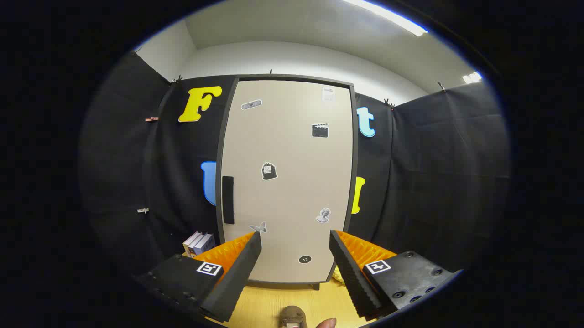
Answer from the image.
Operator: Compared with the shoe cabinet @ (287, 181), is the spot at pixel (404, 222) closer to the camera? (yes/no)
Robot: No
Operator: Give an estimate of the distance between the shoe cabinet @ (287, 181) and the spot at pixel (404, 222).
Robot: 0.925 meters
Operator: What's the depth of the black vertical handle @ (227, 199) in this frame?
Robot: 0.373 meters
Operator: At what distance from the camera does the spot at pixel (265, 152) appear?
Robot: 0.378 meters
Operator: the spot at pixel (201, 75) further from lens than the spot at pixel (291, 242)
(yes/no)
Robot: Yes
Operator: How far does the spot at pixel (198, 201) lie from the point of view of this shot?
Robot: 0.768 meters
